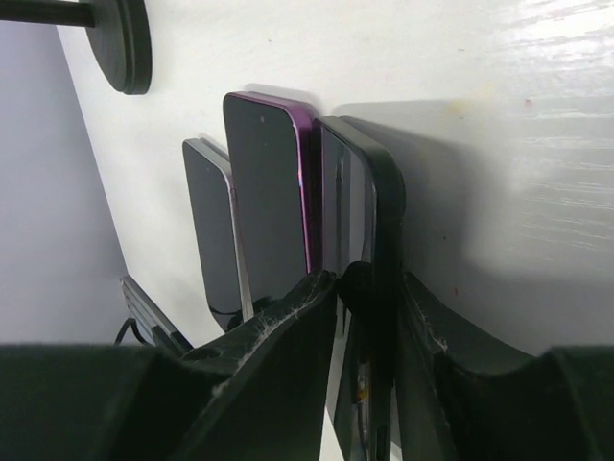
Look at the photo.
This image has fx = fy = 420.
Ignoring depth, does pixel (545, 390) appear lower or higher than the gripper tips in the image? lower
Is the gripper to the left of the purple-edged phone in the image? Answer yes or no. no
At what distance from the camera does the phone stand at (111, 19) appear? 28.3 centimeters
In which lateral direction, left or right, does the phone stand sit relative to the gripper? left
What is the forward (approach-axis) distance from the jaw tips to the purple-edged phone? 5.4 centimeters
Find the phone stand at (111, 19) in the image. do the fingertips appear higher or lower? lower
